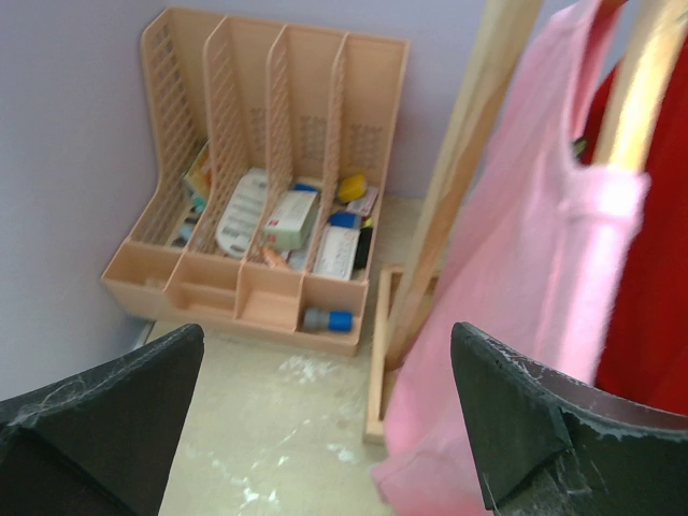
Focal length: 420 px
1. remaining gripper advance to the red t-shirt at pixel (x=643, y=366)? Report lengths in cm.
Approx. 11.2 centimetres
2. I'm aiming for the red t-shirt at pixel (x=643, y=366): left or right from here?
Right
